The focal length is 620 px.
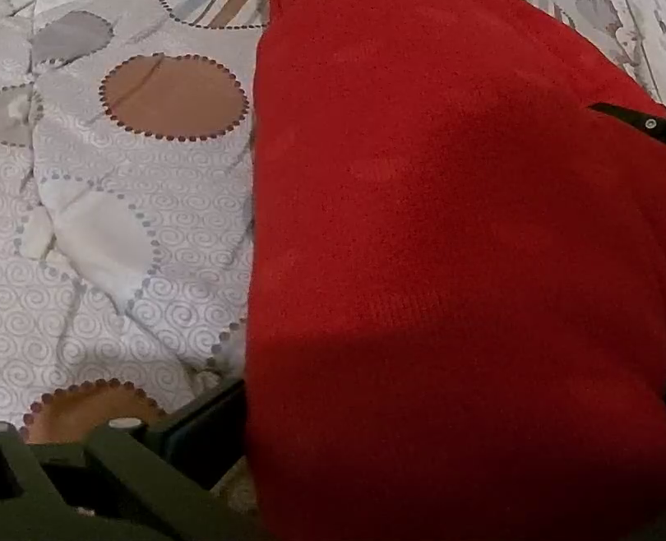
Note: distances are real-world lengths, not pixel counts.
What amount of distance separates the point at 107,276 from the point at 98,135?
7.1 centimetres

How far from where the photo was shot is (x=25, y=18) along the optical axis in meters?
0.273

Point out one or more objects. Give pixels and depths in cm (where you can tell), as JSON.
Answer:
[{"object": "red knitted garment", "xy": [447, 196]}, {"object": "patterned quilt", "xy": [36, 15], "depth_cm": 27.7}]

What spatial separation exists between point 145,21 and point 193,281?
168 mm

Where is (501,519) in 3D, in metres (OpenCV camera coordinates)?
(0.031, 0.049, 0.109)

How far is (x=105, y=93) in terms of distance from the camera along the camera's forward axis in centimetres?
24.9

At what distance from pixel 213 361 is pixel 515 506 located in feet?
0.358

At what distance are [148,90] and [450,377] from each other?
0.201m

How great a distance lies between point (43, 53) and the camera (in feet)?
0.846

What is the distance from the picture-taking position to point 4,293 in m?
0.180

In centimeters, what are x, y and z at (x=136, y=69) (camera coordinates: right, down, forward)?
(-9.4, -9.0, 26.4)

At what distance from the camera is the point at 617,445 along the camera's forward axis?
10.7cm

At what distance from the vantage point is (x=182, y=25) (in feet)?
0.963

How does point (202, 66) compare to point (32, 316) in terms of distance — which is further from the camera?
point (202, 66)

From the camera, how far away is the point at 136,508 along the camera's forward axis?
83mm

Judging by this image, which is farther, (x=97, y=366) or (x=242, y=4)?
(x=242, y=4)

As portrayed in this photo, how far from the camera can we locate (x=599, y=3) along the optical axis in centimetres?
48.1

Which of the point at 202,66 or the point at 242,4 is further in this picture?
the point at 242,4
